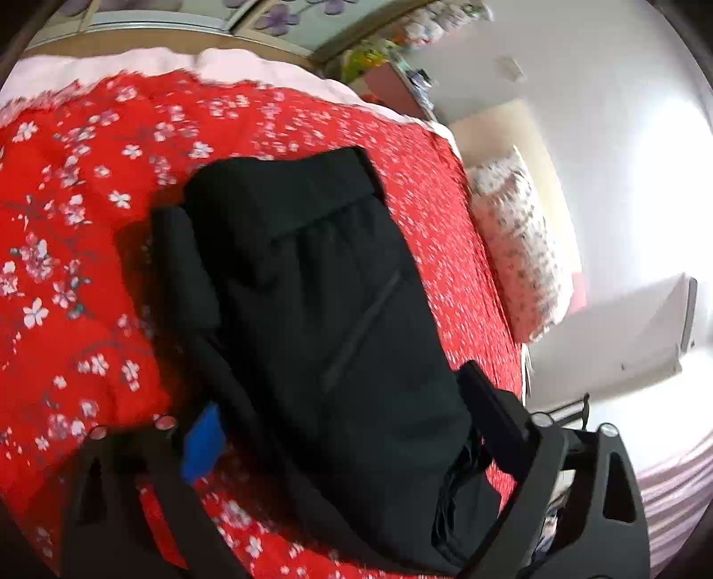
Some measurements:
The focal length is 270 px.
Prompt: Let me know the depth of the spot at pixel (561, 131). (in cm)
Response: ~112.4 centimetres

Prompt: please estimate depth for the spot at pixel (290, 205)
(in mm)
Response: ~122 millimetres

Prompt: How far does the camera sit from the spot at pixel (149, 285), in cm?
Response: ~7.7 centimetres

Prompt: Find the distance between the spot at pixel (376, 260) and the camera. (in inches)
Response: ~7.0 inches

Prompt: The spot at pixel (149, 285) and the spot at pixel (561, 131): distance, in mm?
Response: ~1989 millimetres

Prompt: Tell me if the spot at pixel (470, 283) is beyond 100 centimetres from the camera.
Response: nope

